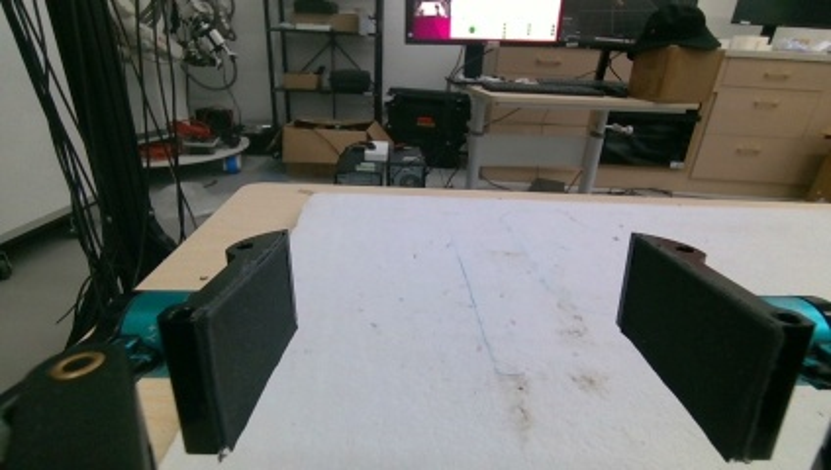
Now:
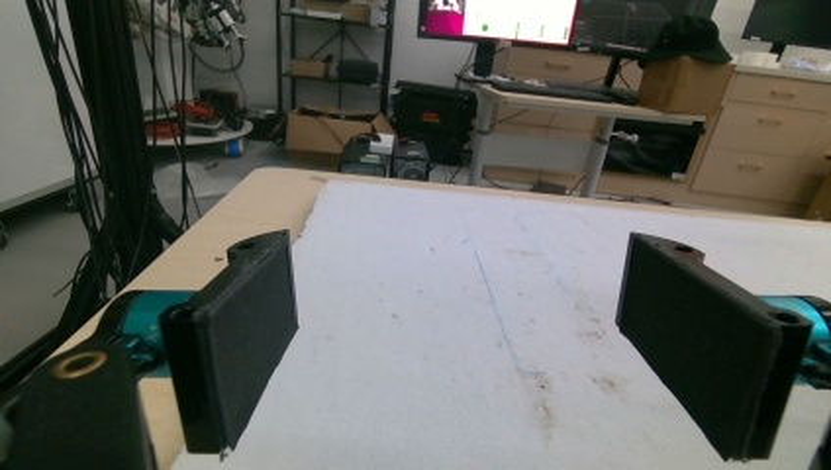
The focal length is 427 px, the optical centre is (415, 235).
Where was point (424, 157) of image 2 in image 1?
[419, 162]
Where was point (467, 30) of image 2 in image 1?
[454, 33]
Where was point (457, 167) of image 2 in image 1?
[453, 170]
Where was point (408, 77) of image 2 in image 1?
[400, 83]
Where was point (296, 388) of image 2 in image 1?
[272, 404]
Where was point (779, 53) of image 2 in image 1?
[770, 36]
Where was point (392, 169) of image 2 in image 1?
[389, 176]
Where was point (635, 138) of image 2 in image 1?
[630, 129]
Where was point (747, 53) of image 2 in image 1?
[738, 38]
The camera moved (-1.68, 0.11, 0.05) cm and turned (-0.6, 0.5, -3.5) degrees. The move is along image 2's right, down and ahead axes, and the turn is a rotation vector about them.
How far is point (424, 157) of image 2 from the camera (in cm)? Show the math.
In image 1: (419, 162)
Lens distortion: small
With the camera's turn undone = (419, 162) rotated by (0.6, -0.5, 3.5) degrees = (420, 158)
Parallax in x = 420 − 424 = -4 px, too small to triangulate
Estimated depth ≈ 175.7 cm
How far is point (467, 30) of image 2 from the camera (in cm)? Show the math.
In image 1: (454, 33)
Lens distortion: small
With the camera's turn undone = (454, 33) rotated by (0.6, -0.5, 3.5) degrees = (463, 30)
Parallax in x = 463 − 467 = -4 px, too small to triangulate
Estimated depth ≈ 162.7 cm
